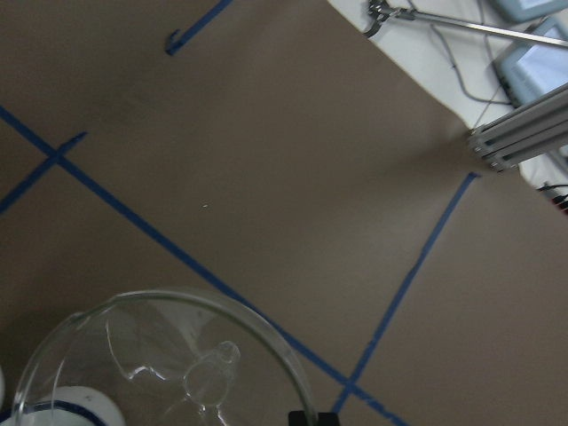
Prompt: In this picture, how far from the camera is pixel (x=519, y=246), in centimeters? Leave out the unit.
Response: 61.9

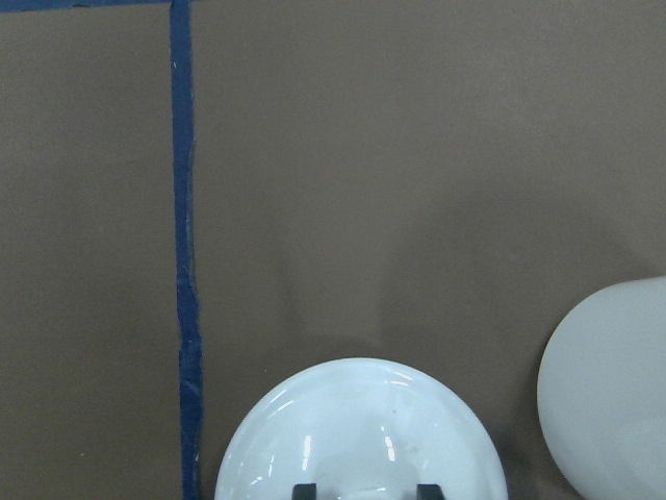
Prompt: In this picture, how far from the camera is the lid at (x=359, y=427), in centimeters? Leave out the unit.
Response: 18.5

